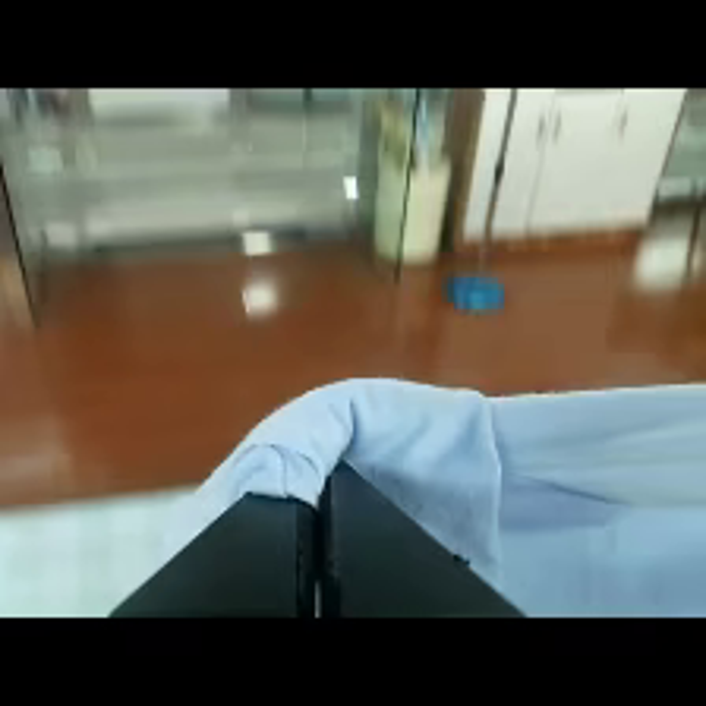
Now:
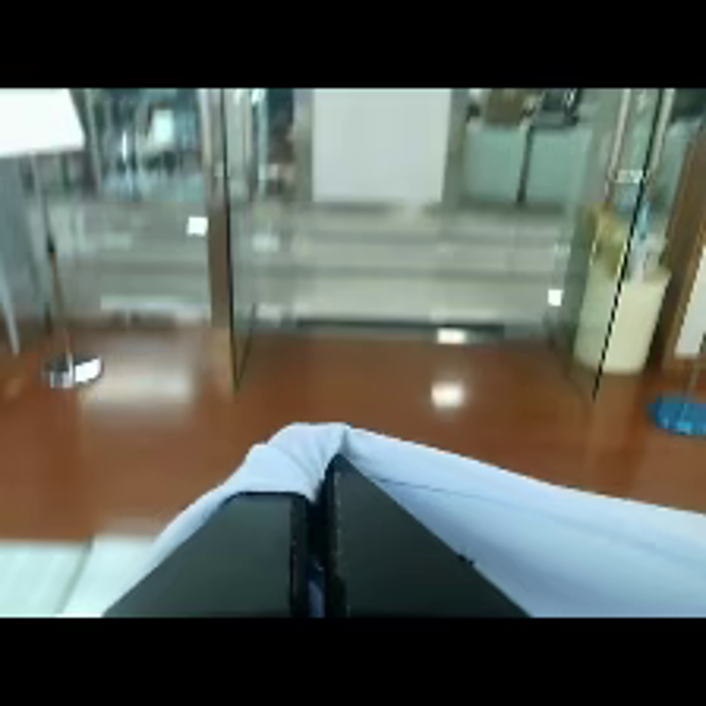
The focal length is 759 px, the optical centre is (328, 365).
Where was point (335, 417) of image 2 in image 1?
[150, 340]
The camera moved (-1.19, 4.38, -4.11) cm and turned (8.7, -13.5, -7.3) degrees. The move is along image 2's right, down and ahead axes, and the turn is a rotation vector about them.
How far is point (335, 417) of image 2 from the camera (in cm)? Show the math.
Match in image 1: (150, 340)
Lens distortion: small
Without the rotation = (150, 340) rotated by (-8.7, 13.5, 7.3) degrees = (329, 444)
Parallax in y = 444 − 417 = 27 px
Pixels from centre = 444 − 365 = 79 px
Depth = (focal length × move down − pixels from centre × move ahead) / parallax = (759 × 4.38 − 79 × (-4.11)) / 27 = (3324.42 − (-324.69)) / 27 = 3649.11 / 27 = 135.2 cm
